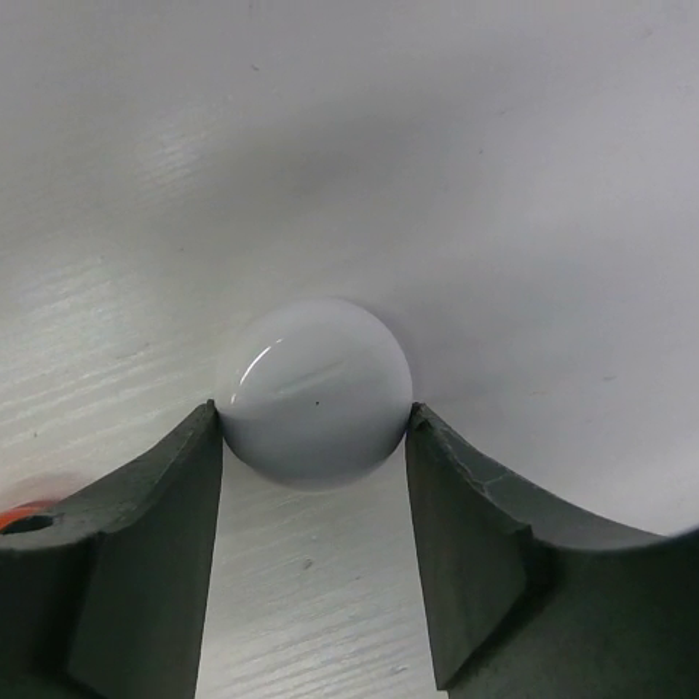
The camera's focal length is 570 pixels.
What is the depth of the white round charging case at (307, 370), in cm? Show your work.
True size ~ 4.6 cm
Opposite edges: (290, 305), (338, 481)
Size in the image = sqrt((338 - 290)**2 + (481 - 305)**2) = 182 px
Distance = focal length * true size / size in the image = 570 * 4.6 / 182 = 14.4 cm
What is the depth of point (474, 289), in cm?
15.3
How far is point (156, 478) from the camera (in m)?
0.094
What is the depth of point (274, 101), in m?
0.143
